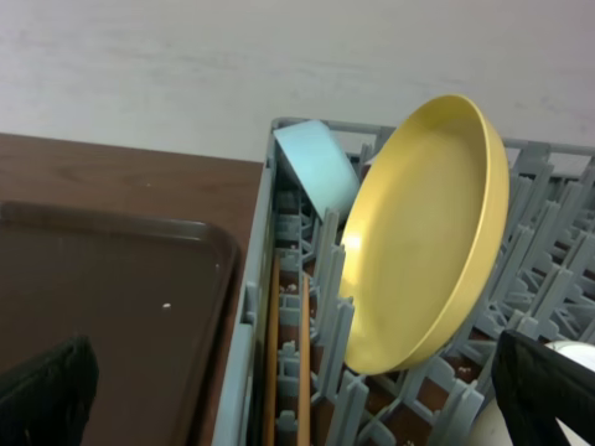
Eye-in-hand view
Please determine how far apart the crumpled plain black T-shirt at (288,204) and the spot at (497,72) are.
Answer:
I can't answer that: there isn't a crumpled plain black T-shirt in the photo.
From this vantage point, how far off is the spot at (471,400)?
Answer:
I'd estimate 0.18 meters.
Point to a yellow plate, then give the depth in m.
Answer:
(427,236), 0.28 meters
